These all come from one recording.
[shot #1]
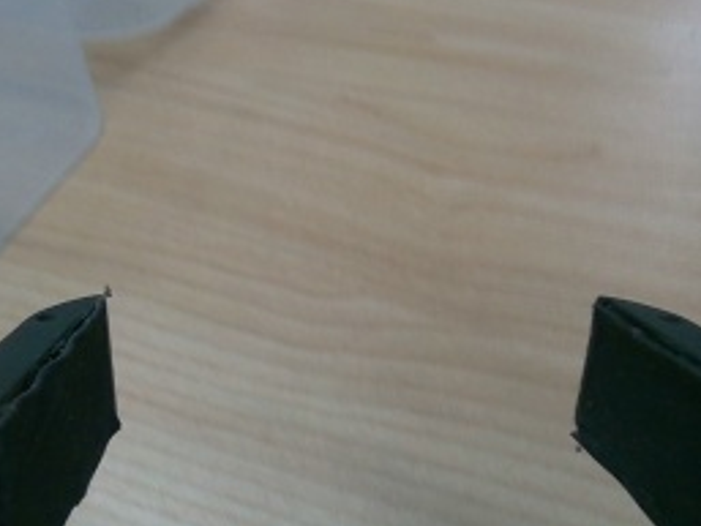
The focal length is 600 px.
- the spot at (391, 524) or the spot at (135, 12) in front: the spot at (391, 524)
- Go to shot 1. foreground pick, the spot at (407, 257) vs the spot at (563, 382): the spot at (563, 382)
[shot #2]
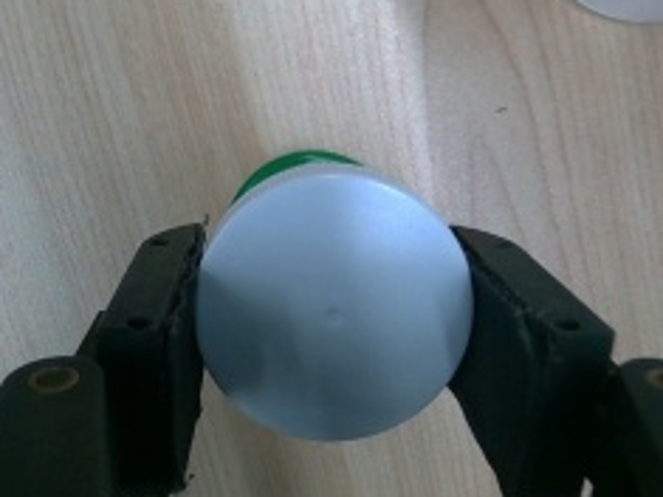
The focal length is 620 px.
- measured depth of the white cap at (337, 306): 8.6 centimetres
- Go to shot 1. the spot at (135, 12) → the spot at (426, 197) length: 18.1 centimetres
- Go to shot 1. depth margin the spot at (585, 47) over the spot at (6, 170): 9.1 centimetres
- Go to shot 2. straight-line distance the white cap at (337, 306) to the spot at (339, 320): 0.2 centimetres
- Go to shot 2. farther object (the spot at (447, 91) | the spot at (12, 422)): the spot at (447, 91)
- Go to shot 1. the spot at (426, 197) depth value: 20.6 centimetres
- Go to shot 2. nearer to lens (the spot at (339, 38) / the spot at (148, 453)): the spot at (148, 453)
